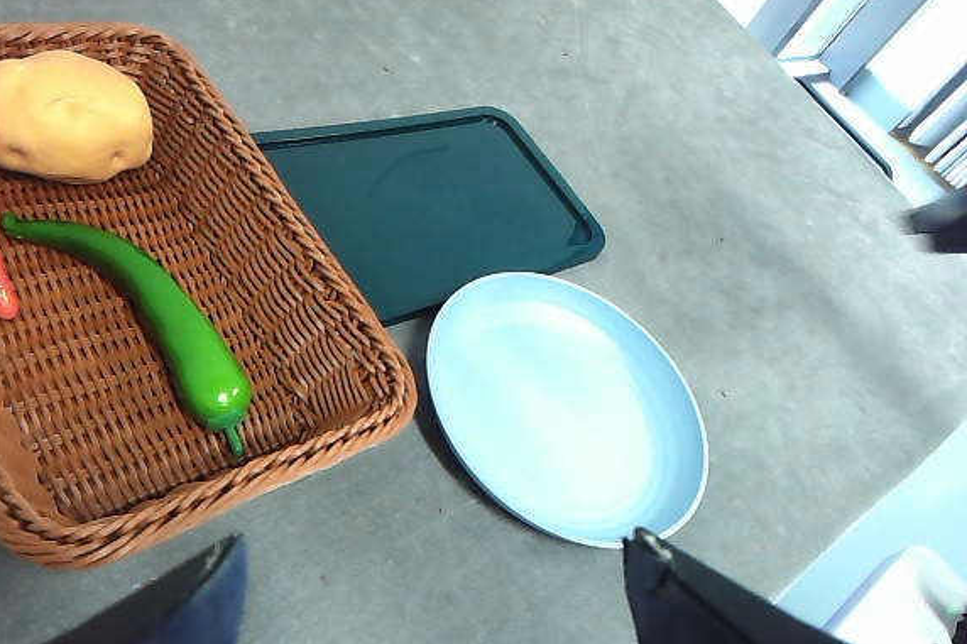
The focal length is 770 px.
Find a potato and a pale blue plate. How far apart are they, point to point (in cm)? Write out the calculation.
Potato: pixel (60, 114), depth: about 39.4 cm
Pale blue plate: pixel (565, 409), depth: about 50.1 cm
Offset across the image: about 31.6 cm
Depth offset = 50.1 - 39.4 = 10.7 cm
Distance = sqrt(offset across the image^2 + depth offset^2) = sqrt(31.6^2 + 10.7^2) = 33.4 cm
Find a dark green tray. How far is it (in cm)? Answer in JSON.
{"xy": [426, 198], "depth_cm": 55.4}
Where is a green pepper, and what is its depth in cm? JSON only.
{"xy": [141, 303], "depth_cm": 38.5}
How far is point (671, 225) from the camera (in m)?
0.670
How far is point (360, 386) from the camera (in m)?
0.388
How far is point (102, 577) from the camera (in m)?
0.339
